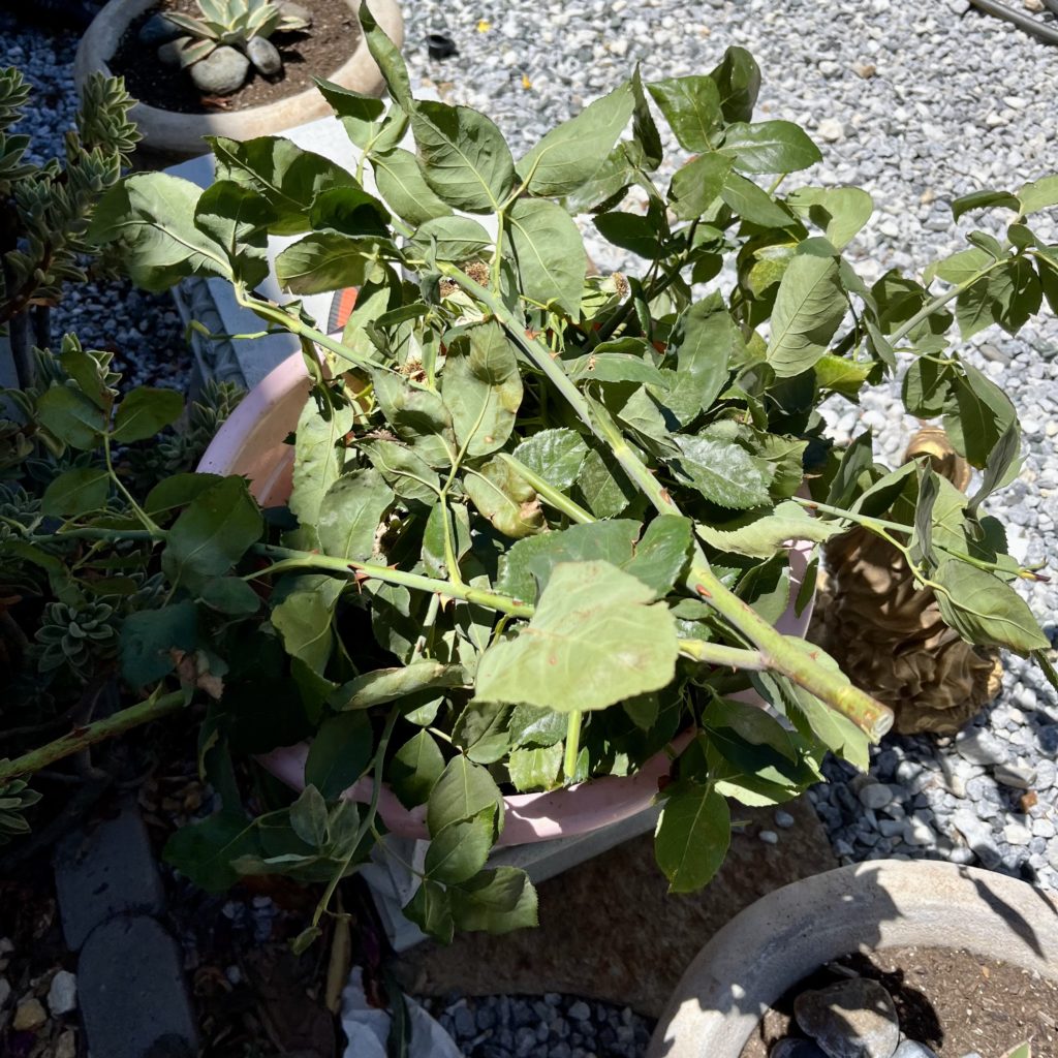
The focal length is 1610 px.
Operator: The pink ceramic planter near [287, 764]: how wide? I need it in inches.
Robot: Roughly 12.7 in
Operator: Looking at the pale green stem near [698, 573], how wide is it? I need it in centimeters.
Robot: Roughly 1.8 cm
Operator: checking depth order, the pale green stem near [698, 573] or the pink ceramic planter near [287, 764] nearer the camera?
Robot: The pale green stem
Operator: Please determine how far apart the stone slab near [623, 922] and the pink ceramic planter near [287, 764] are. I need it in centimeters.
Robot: Roughly 43.0 cm
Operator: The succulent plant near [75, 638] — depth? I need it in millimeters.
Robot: Roughly 1009 mm
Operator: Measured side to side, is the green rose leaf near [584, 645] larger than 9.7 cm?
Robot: No
